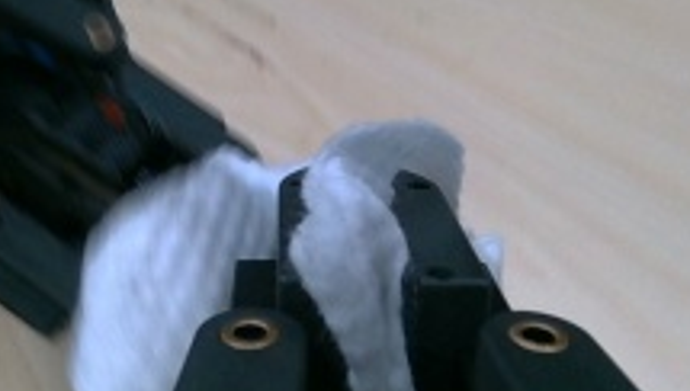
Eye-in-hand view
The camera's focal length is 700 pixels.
Point (386, 283) and point (402, 165): which of them is farther from the lens?
point (402, 165)
Distance, point (486, 206) to point (27, 299)?
~180 mm
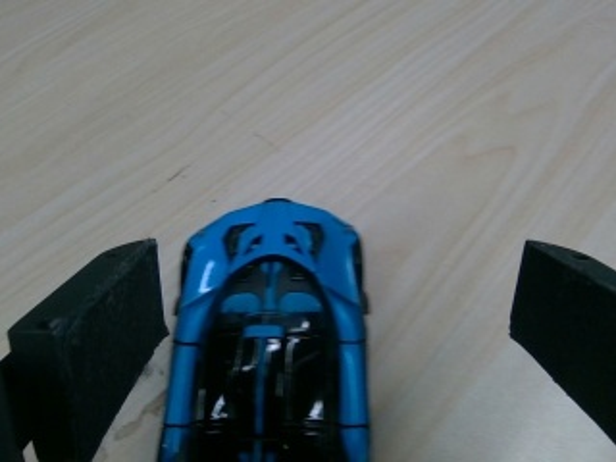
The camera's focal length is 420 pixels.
Point (58, 83) and point (6, 218): which of them is farther from the lens?
point (58, 83)
Distance, point (403, 318) to point (149, 214)?
~123 mm
